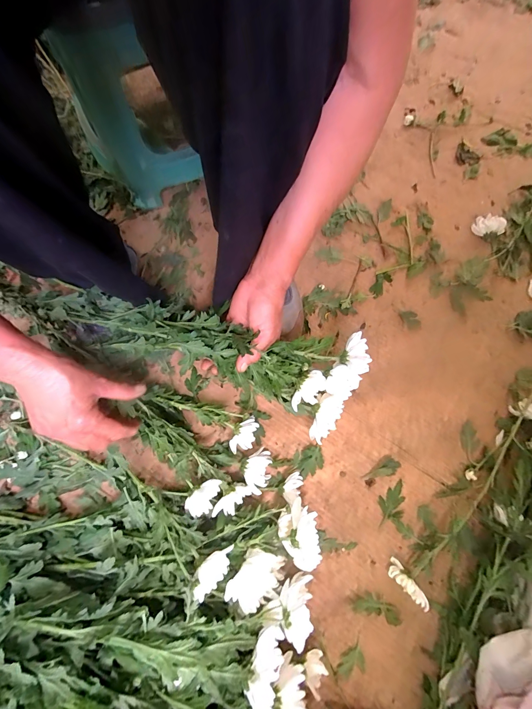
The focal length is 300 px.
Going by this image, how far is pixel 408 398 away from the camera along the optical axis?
1.495 feet

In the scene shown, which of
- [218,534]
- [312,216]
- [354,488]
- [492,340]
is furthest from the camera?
[492,340]

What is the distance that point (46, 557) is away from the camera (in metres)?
0.360

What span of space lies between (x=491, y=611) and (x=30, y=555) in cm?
53.9

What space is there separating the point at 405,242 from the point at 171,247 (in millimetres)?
413

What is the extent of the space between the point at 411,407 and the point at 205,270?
15.75 inches

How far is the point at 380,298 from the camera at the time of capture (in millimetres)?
508

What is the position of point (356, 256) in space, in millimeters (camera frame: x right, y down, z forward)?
(157, -171, 530)

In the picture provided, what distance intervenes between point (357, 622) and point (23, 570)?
39.9cm

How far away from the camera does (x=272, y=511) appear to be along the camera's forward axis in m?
0.375

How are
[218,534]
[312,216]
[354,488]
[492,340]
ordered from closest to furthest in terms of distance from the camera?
[312,216] < [218,534] < [354,488] < [492,340]

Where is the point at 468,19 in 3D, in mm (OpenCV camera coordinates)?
(485, -800, 728)

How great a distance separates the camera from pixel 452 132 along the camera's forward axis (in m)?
0.611

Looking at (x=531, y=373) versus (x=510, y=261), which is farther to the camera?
(x=510, y=261)

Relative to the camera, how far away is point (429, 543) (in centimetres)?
40.0

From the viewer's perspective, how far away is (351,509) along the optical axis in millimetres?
416

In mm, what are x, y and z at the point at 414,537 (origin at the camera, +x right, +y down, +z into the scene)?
(195, 241, 400)

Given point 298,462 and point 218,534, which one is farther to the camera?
point 298,462

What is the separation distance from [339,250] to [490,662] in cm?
55.8

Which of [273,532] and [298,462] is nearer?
[273,532]

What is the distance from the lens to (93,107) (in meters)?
0.435

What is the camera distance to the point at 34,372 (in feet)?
1.034

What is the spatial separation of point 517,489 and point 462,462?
6.3 centimetres
